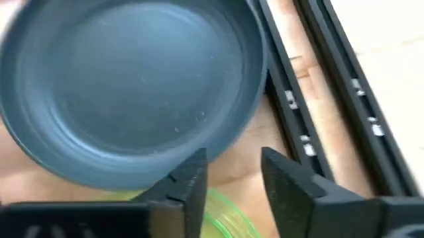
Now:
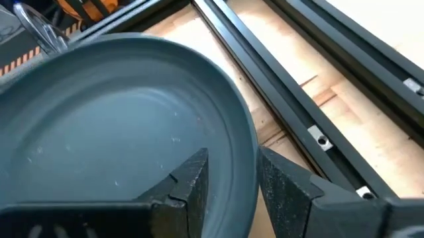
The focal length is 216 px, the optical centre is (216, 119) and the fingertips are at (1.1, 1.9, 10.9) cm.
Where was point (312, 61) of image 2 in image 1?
[301, 43]
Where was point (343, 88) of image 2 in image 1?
[315, 71]
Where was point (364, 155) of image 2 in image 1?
[313, 120]
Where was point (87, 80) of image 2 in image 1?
out of view
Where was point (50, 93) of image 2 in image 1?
out of view
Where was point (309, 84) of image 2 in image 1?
[294, 60]
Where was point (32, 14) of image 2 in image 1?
out of view
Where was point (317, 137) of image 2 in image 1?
[289, 98]
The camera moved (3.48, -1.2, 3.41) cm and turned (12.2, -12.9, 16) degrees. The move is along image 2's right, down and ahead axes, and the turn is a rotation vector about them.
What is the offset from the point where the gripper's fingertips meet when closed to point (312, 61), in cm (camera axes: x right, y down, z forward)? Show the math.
In image 1: (301, 43)
Lens distortion: small
Without the rotation = (301, 43) rotated by (-12.2, 12.9, -16) degrees = (335, 58)
Shift in x = 335 − 312 = 23 px
Pixels from centre = 335 − 216 = 119 px
Depth = (focal length × move right − pixels from centre × move ahead) ÷ shift = (216 × 3.48 − 119 × 3.41) ÷ 23 = (751.68 − 405.79) ÷ 23 = 345.89 ÷ 23 = 15.0 cm
Right of the camera = (x − centre x) × depth ÷ focal length = (312 − 216) × 15.0 ÷ 216 = 6.7 cm
Down from the camera = (y − centre y) × depth ÷ focal length = (61 − 119) × 15.0 ÷ 216 = -4.0 cm
From the fingertips = (right, down, depth) − fingertips = (6.7, -4.0, 15.0) − (1.1, 1.9, 10.9) = (5.6, -5.9, 4.1) cm
Between the fingers? no
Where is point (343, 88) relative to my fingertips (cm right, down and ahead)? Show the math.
In image 1: (315, 71)
Lens distortion: small
Without the rotation = (315, 71) rotated by (-12.2, 12.9, -16) degrees = (362, 79)
Shift in x = 362 − 343 = 19 px
Pixels from centre = 362 − 216 = 146 px
Depth = (focal length × move right − pixels from centre × move ahead) ÷ shift = (216 × 3.48 − 146 × 3.41) ÷ 19 = (751.68 − 497.86) ÷ 19 = 253.82 ÷ 19 = 13.4 cm
Right of the camera = (x − centre x) × depth ÷ focal length = (343 − 216) × 13.4 ÷ 216 = 7.9 cm
Down from the camera = (y − centre y) × depth ÷ focal length = (88 − 119) × 13.4 ÷ 216 = -1.9 cm
From the fingertips = (right, down, depth) − fingertips = (7.9, -1.9, 13.4) − (1.1, 1.9, 10.9) = (6.8, -3.8, 2.5) cm
Between the fingers? no
